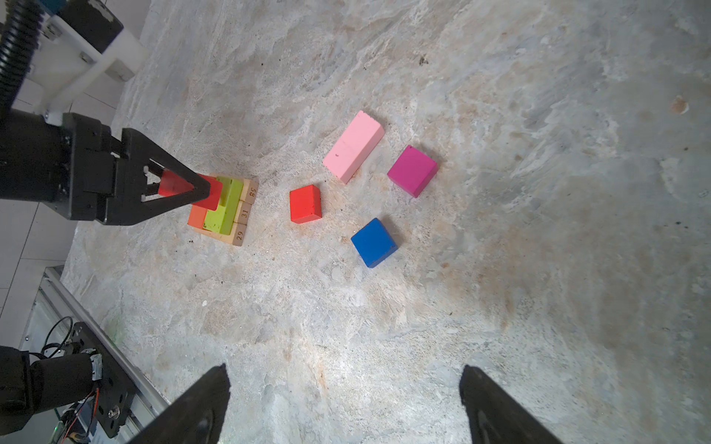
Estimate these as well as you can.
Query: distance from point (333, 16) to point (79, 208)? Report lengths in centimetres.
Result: approximately 30.3 cm
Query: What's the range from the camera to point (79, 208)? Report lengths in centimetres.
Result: approximately 18.4 cm
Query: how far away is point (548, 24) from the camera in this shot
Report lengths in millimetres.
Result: approximately 193 mm
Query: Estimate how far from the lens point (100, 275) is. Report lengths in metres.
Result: approximately 0.433 m
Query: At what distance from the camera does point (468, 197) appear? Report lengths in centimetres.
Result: approximately 20.0 cm
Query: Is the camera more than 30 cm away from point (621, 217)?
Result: no
